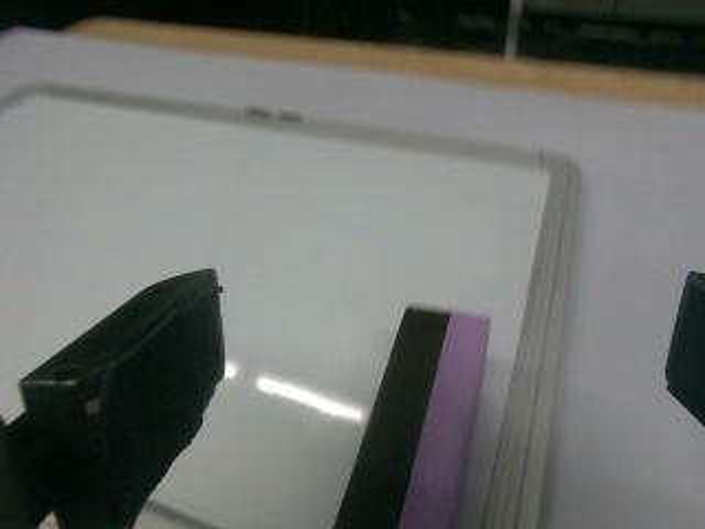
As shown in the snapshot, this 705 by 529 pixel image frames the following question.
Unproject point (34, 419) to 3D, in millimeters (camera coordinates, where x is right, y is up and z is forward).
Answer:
(-38, -18, 60)

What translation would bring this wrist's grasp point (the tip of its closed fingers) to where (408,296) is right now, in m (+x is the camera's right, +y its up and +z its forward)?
(0.008, -0.007, 0.117)

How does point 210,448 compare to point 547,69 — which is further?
point 547,69

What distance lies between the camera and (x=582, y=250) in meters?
0.242

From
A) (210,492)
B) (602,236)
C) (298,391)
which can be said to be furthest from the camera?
(602,236)

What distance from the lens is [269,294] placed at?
23.9cm

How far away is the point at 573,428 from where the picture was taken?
0.180 meters

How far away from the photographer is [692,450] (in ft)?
0.553

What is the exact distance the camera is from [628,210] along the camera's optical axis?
259mm

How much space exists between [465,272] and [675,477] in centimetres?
12.0

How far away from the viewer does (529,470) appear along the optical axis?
0.165 metres

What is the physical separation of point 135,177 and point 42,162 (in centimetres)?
7.8

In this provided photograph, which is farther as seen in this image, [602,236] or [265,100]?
[265,100]

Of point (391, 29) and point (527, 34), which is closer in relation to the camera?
point (527, 34)

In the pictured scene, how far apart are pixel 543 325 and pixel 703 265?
9.9 centimetres

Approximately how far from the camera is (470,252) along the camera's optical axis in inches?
9.56

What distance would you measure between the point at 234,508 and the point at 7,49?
1.838 ft

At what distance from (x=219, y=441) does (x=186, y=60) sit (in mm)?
383

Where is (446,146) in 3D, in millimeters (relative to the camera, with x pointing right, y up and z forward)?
(62, 77, 307)

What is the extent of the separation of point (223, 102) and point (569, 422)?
33.9cm

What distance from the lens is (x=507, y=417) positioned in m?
0.180

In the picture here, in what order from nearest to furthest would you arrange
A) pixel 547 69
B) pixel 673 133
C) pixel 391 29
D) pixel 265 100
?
pixel 673 133
pixel 265 100
pixel 547 69
pixel 391 29

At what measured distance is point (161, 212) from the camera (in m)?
0.290

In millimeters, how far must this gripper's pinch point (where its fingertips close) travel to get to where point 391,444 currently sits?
45

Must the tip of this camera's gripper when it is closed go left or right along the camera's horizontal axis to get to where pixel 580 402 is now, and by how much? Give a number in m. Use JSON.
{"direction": "right", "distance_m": 0.074}

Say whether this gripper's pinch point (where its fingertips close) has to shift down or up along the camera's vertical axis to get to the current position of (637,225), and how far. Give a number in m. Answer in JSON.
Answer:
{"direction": "up", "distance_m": 0.030}

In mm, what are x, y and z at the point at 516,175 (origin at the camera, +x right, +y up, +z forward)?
(99, 54, 281)
